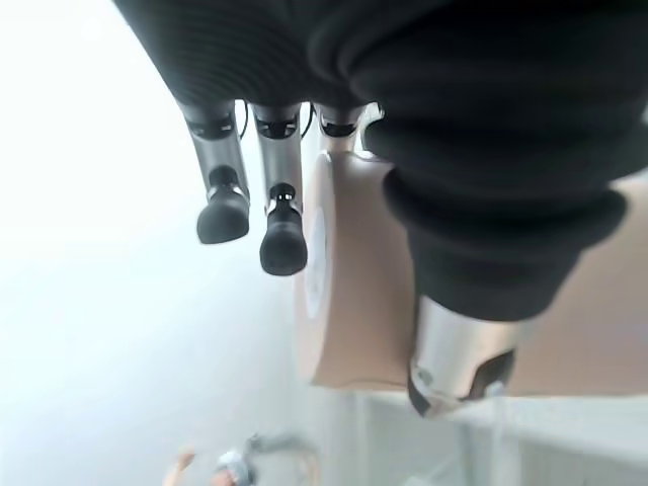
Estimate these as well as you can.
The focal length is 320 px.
In this image, the depth of the spot at 522,306 is roughly 6.4 centimeters.
In this image, the depth of the spot at 390,162 is roughly 6.2 centimeters.
In this image, the depth of the spot at 545,309 is roughly 7.1 centimeters.
In this image, the depth of the spot at 498,350 is roughly 7.7 centimeters.
In this image, the depth of the spot at 226,23 is roughly 6.0 centimeters.
